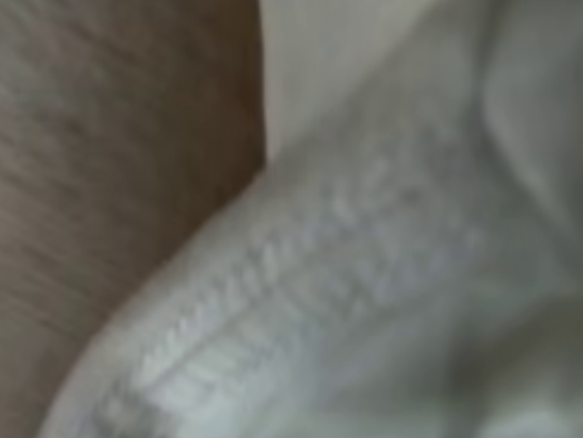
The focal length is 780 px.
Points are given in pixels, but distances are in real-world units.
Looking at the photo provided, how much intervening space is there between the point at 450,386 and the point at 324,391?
0.01 metres

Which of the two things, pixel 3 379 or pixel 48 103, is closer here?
pixel 48 103

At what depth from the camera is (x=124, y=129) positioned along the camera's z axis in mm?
85

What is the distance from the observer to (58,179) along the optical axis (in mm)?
92

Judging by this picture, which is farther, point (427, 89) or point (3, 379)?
point (3, 379)

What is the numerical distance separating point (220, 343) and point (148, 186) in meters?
0.02

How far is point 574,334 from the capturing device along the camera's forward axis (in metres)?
0.08

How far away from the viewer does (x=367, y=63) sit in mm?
70

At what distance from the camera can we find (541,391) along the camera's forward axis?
0.08m

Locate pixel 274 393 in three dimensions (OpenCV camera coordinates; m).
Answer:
(-0.002, 0.021, 0.091)

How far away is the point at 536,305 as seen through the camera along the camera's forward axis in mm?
78

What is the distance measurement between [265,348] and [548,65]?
44 millimetres

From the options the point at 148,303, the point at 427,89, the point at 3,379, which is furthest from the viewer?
the point at 3,379

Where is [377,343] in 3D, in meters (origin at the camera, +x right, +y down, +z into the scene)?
(0.010, 0.014, 0.085)

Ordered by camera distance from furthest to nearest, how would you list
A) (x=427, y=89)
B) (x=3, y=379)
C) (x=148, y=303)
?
(x=3, y=379), (x=148, y=303), (x=427, y=89)

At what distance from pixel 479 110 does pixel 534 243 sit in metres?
0.01

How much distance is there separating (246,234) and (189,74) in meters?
0.02

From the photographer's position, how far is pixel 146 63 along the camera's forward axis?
0.260 ft

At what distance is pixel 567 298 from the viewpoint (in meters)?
0.08

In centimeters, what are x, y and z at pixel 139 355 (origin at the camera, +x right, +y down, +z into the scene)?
(-1.9, 1.7, 9.7)

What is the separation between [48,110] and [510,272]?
5.3 centimetres

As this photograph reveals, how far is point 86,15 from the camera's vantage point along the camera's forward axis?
3.10 inches
